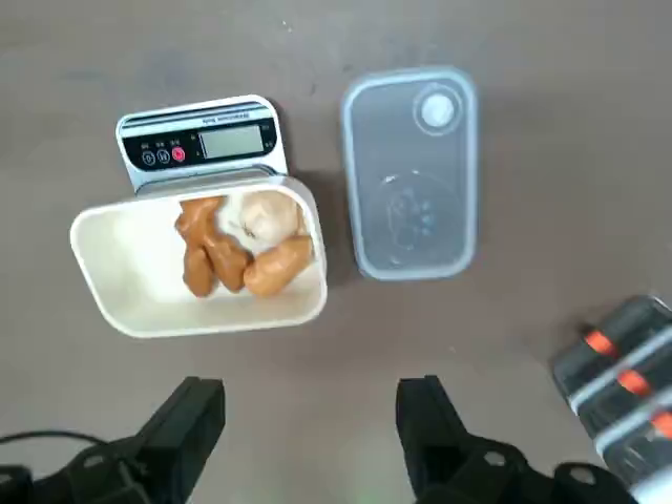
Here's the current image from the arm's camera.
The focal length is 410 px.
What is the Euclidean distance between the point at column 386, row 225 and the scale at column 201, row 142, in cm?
About 18.4 cm.
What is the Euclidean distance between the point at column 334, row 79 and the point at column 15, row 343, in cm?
About 49.3 cm.
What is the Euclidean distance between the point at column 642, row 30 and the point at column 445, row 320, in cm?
About 29.5 cm.
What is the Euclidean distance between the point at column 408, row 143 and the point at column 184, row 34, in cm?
About 20.9 cm.
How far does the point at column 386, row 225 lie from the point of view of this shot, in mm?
About 390 mm.
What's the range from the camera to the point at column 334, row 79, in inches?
About 13.4 in.
